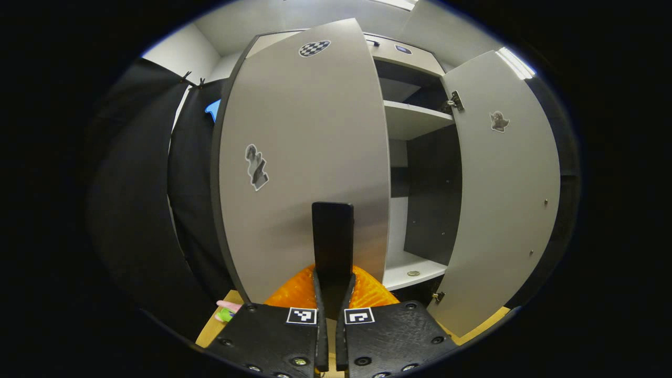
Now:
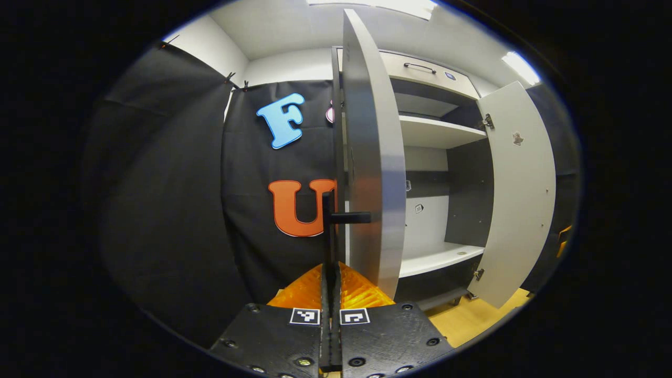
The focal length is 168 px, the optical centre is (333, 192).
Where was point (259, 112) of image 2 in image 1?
[207, 109]
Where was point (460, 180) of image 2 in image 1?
[421, 179]
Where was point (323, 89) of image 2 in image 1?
hidden
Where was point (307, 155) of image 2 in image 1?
hidden
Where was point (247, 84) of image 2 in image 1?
[202, 81]
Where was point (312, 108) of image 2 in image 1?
hidden
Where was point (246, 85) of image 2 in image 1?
[202, 83]
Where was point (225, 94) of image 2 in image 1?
[180, 93]
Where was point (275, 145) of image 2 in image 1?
hidden
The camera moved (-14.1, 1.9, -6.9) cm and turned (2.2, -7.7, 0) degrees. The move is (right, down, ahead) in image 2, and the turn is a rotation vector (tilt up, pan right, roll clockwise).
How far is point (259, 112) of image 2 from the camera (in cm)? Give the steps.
Same point in image 1: (207, 109)
Lens distortion: too large to triangulate
Depth ≈ 65.9 cm
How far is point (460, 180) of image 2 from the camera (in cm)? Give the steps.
Same point in image 1: (421, 179)
Lens distortion: too large to triangulate
Depth ≈ 47.5 cm
